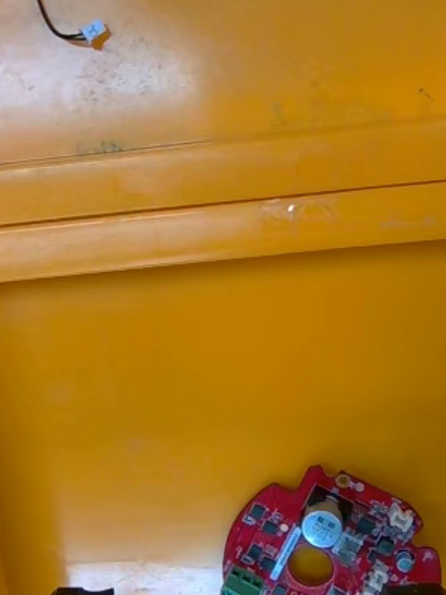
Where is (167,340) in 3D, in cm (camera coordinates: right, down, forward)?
(-2.2, 1.7, 23.6)

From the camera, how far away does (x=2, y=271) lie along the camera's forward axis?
170 millimetres

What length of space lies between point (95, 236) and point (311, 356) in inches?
4.13

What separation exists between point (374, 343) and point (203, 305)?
0.225 feet

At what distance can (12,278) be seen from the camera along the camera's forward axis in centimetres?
17.0

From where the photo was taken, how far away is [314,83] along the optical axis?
8.36 inches

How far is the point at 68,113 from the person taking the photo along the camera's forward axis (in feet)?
0.730

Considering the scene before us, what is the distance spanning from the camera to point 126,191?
6.37 inches

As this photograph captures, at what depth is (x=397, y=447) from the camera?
0.236m

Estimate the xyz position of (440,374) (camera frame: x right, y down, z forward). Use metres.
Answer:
(0.086, 0.031, 0.229)

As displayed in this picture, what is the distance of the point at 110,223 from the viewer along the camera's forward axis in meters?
0.164

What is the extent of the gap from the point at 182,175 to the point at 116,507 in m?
0.160

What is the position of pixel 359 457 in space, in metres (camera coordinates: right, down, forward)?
(0.057, 0.066, 0.239)

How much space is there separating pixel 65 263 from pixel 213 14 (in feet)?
0.353

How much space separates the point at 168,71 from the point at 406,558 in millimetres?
209

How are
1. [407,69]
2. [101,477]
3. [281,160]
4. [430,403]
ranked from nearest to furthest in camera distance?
1. [281,160]
2. [407,69]
3. [430,403]
4. [101,477]

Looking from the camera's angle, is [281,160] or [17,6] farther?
[17,6]

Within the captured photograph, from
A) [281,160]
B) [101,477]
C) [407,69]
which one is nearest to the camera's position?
[281,160]

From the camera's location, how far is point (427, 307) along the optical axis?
22.4 cm

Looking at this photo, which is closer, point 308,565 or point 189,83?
point 189,83

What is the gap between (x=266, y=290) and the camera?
8.98 inches

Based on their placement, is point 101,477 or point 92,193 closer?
point 92,193

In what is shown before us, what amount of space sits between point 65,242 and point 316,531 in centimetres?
14.3
